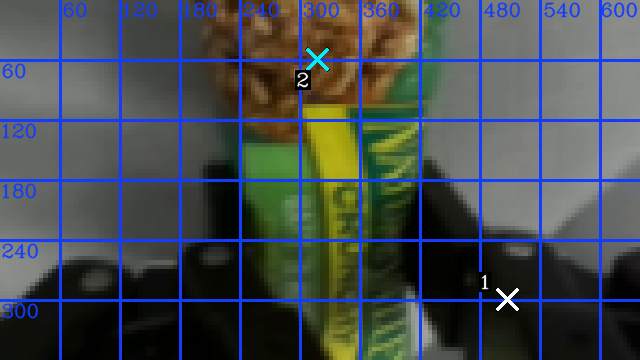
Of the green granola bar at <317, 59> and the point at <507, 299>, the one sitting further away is the green granola bar at <317, 59>.
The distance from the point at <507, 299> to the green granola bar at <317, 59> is 5 centimeters.
